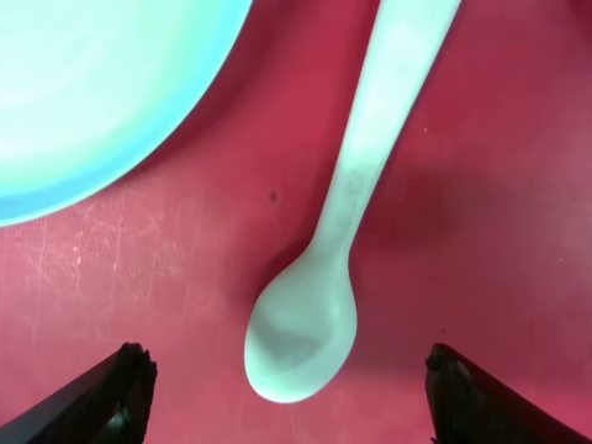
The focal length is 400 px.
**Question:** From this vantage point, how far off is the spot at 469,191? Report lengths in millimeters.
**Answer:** Depth: 127mm.

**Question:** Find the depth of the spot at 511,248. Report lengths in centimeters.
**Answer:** Its depth is about 13.0cm.

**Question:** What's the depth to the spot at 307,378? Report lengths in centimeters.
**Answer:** Around 12.8cm.

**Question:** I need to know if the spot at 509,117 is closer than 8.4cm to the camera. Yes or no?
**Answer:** No

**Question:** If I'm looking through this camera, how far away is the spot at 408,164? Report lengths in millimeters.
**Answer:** Maybe 126mm.

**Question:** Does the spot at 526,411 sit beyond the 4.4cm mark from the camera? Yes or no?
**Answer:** Yes

